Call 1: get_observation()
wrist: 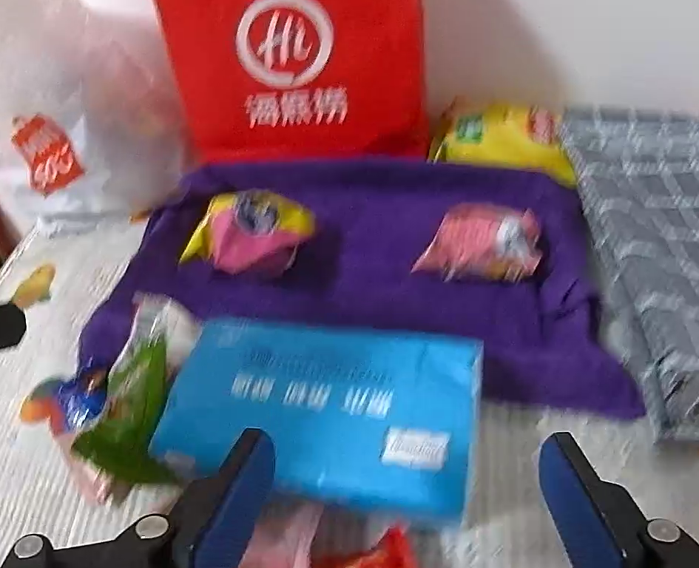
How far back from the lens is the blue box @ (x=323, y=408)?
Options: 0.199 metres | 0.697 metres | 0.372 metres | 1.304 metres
0.199 metres
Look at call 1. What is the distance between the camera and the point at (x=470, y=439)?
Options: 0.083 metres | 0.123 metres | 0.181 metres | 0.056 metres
0.181 metres
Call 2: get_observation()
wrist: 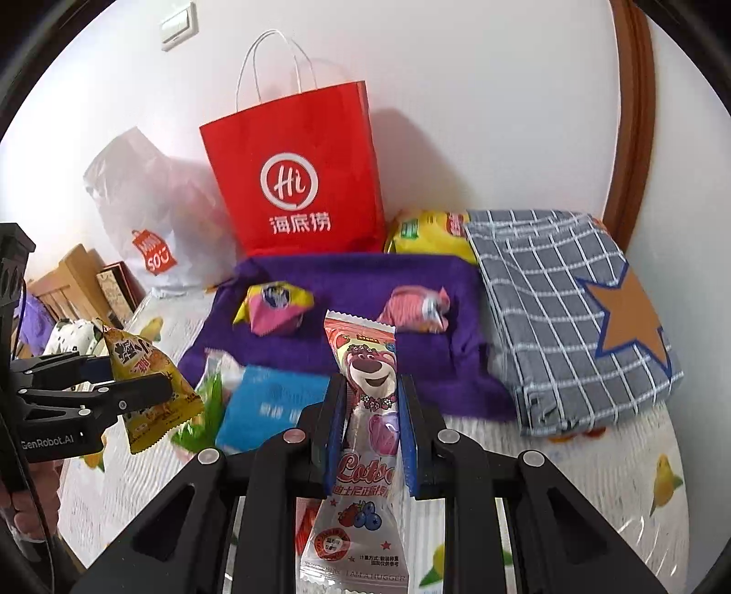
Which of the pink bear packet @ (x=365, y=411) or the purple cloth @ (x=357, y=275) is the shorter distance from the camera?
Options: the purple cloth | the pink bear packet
the pink bear packet
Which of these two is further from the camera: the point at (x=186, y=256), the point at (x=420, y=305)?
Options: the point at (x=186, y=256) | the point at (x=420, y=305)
the point at (x=186, y=256)
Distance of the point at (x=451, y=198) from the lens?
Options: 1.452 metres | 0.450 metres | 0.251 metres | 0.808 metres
0.450 metres
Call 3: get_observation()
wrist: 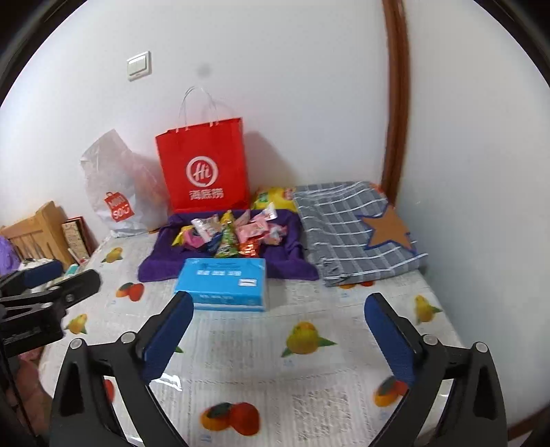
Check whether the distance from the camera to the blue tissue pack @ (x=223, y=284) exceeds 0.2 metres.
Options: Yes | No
Yes
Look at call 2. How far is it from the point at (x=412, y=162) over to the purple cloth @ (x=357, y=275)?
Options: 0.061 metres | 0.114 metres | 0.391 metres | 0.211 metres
0.211 metres
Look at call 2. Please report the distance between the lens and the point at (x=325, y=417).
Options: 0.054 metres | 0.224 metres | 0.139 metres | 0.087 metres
0.087 metres
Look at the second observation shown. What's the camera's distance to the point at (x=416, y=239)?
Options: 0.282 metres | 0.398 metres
0.398 metres
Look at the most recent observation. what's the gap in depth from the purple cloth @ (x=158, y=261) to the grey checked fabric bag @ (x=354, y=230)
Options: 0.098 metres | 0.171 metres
0.098 metres
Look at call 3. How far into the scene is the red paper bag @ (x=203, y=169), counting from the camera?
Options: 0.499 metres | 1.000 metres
0.499 metres
